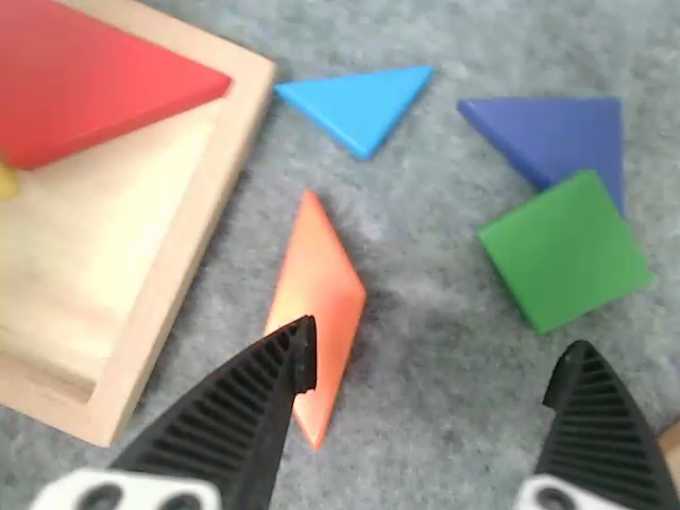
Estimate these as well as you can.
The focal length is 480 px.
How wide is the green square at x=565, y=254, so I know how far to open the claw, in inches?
My estimate is 1.4in.

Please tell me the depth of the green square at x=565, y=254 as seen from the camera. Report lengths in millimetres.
The green square at x=565, y=254 sits about 138mm away.

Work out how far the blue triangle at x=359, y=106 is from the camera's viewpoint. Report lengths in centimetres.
Roughly 14.3cm from the viewpoint.

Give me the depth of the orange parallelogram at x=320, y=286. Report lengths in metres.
The camera is 0.139m from the orange parallelogram at x=320, y=286.

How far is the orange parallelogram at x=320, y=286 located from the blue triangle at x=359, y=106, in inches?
Close to 2.2in.

